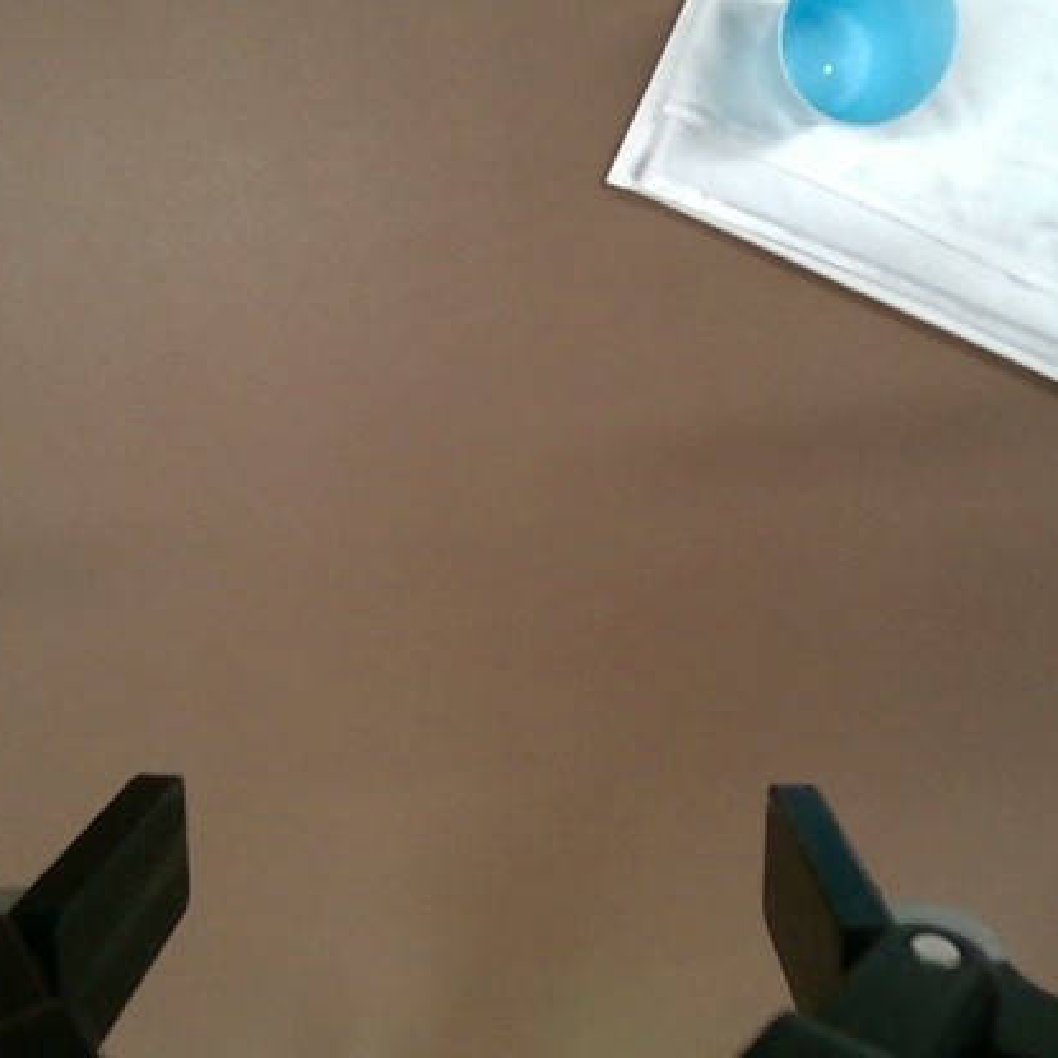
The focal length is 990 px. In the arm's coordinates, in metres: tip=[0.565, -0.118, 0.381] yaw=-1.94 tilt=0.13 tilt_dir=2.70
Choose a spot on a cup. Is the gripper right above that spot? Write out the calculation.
Cup: at (865, 29)
Where the gripper would land: (527, 421)
Gap right in the picture: about 0.167 m
Gap up in the picture: about 0.193 m
Picture right, in the arm's axes = (cos(yaw), sin(yaw)) = (cos(-1.94), sin(-1.94)) = (-0.361, -0.933)
Picture up, in the arm's axes = (-sin(yaw), cos(yaw)) = (0.933, -0.361)
Move = gap right * picture right + gap up * picture up = 0.167 * (-0.361, -0.933) + 0.193 * (0.933, -0.361) = (0.120, -0.225) m
Goal = tip + move = (0.565, -0.118) + (0.120, -0.225) = (0.685, -0.343) m
Distance to move = sqrt(0.120^2 + (-0.225)^2) = 0.255 m
Lined up (within 0.02 m)? 0.255 >= 0.02, so no
